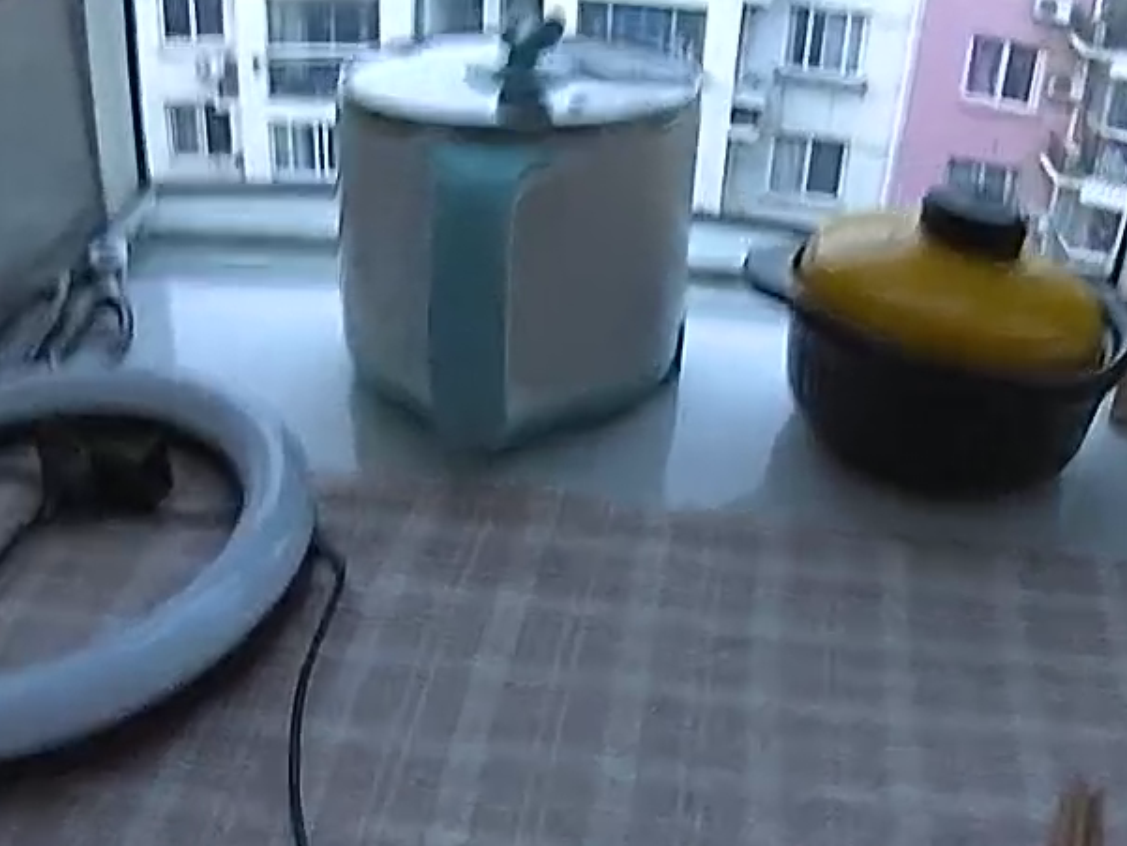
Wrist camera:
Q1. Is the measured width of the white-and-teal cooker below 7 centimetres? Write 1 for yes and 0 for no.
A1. 0

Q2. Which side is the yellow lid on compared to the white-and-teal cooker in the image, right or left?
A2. right

